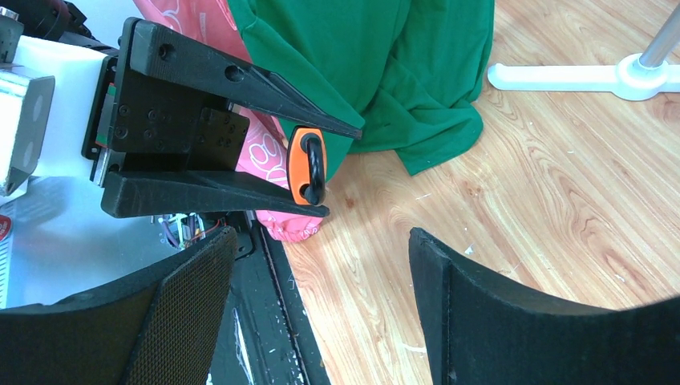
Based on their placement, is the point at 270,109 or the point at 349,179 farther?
the point at 349,179

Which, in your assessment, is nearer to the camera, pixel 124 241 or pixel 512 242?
pixel 512 242

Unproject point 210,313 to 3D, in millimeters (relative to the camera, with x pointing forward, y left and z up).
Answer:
(115, 42, -41)

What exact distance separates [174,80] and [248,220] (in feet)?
1.287

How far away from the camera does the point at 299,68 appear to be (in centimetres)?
29.4

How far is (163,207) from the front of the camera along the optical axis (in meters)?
0.175

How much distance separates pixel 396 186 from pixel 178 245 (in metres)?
0.356

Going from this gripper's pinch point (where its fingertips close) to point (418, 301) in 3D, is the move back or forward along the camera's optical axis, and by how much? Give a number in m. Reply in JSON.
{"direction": "back", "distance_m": 0.022}

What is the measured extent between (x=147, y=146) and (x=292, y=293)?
1.152 ft

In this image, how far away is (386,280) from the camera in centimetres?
44.7

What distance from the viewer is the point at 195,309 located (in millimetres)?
103

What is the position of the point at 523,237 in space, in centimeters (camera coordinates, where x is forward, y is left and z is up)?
(42.6, -23.2, -5.7)

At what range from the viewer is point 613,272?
1.267 ft

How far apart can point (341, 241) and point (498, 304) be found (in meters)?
0.420

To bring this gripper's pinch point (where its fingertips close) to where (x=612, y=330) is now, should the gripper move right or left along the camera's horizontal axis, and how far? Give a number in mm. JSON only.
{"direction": "right", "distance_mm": 41}

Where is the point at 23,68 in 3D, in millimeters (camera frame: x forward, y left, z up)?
(124, 113, 44)

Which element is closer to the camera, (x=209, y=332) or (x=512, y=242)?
(x=209, y=332)

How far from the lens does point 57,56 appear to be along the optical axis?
0.139 metres

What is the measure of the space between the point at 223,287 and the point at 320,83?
0.239 m

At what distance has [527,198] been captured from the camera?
1.456 ft

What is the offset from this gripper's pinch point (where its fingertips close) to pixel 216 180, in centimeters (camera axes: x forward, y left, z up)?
(4.8, 6.3, 2.6)

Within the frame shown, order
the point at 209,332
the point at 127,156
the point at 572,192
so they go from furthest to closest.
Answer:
1. the point at 572,192
2. the point at 127,156
3. the point at 209,332

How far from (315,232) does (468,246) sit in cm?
20.7

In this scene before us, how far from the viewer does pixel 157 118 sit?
0.172 meters

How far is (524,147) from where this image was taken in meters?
0.473

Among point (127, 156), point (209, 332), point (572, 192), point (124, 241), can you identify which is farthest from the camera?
point (124, 241)

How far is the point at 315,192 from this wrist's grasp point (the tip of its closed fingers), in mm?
36
